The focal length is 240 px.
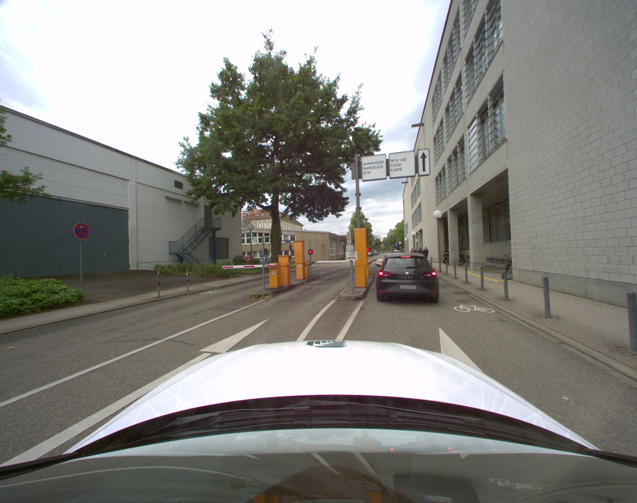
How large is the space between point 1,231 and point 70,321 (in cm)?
980

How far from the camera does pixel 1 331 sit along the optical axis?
5.42m

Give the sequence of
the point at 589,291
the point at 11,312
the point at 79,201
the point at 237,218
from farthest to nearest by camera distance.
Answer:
the point at 237,218 > the point at 79,201 > the point at 11,312 > the point at 589,291

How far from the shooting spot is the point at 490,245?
60.8 ft

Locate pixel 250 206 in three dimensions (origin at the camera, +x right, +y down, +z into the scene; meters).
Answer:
(-5.38, -3.18, 17.71)

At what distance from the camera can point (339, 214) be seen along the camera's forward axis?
85.9ft

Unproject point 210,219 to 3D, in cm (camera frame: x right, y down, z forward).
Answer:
(-1127, -304, 2386)

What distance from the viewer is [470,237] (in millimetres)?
15116

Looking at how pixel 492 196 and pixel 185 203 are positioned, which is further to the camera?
pixel 185 203

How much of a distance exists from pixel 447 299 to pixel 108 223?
19.5 metres

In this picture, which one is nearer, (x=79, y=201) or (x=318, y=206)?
(x=79, y=201)

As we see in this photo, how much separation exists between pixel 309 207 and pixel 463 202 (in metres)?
14.8

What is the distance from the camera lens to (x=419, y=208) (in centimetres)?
3919

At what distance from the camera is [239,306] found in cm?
718

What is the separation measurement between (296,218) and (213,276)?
48.8 feet

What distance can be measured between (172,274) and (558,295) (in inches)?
730

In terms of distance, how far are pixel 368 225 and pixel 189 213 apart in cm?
3877

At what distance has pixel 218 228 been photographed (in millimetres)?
22730

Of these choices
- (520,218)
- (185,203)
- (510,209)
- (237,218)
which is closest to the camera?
(520,218)

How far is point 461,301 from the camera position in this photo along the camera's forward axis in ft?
22.7

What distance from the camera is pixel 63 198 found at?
13.2m

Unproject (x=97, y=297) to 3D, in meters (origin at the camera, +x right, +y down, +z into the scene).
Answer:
(-8.71, 1.80, 9.19)

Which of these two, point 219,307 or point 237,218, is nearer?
point 219,307
